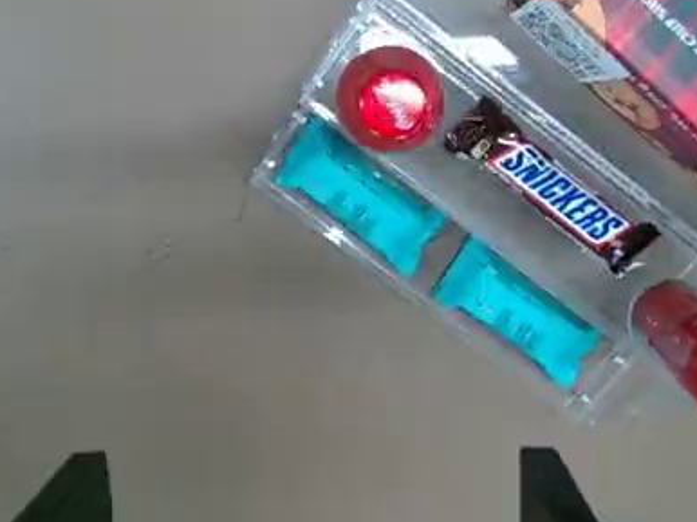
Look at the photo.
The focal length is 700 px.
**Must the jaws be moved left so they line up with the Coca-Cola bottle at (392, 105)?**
no

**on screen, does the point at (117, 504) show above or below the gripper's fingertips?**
below

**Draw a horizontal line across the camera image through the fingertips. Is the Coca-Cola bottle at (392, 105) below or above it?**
above

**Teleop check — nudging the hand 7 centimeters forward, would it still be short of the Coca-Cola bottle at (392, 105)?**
yes

